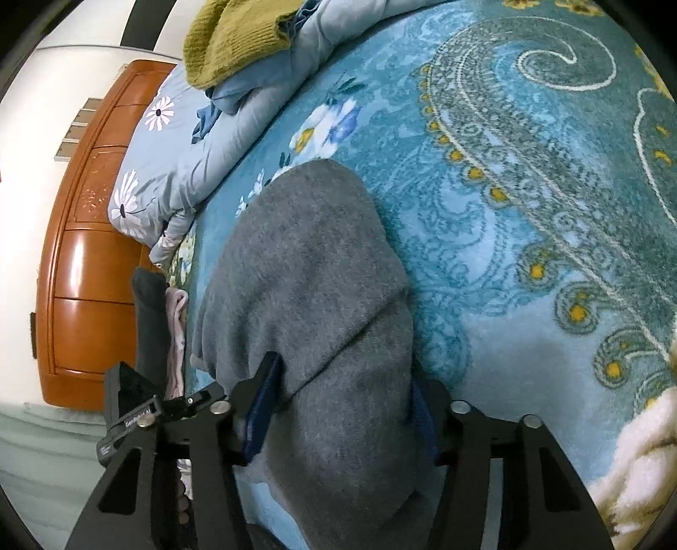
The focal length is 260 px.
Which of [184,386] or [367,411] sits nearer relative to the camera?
[367,411]

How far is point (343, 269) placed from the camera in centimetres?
11.2

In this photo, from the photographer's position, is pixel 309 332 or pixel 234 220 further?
pixel 234 220

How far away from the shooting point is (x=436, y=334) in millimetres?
116

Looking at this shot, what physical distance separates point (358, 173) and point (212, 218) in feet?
1.232

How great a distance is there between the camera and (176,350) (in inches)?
20.21

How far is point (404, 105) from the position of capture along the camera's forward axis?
138 mm

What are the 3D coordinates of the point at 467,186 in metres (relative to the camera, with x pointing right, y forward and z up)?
(0.063, 0.109, 0.051)

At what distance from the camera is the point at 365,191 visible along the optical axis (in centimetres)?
13.7

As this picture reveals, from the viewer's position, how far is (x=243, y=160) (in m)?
0.354

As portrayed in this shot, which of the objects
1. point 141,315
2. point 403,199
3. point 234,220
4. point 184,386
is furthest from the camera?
point 184,386

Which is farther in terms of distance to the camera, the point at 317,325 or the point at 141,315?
the point at 141,315

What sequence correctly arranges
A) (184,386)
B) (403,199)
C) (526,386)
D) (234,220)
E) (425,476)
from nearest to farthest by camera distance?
1. (526,386)
2. (425,476)
3. (403,199)
4. (234,220)
5. (184,386)

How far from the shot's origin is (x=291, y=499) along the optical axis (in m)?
0.093

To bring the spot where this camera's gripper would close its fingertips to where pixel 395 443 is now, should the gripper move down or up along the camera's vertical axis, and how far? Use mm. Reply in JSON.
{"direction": "down", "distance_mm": 28}

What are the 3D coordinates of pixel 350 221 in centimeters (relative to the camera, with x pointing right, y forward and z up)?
(0.6, 12.0, 3.3)

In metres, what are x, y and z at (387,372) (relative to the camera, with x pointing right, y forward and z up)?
(0.020, 0.098, -0.032)

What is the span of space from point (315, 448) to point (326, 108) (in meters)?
0.262

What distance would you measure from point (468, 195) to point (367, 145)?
0.290ft

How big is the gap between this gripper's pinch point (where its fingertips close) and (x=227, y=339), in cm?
6.4

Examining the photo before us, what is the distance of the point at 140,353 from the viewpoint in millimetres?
456

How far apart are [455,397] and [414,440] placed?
0.027 meters

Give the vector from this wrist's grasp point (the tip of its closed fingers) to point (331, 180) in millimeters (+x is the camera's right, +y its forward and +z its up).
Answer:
(-5, 0, 95)

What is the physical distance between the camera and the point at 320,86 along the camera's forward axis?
0.218 meters

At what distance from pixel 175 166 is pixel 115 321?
0.643m

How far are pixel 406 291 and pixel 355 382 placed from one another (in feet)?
0.160

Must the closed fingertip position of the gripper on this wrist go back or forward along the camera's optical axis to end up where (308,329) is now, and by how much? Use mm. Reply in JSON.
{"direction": "back", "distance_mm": 21}
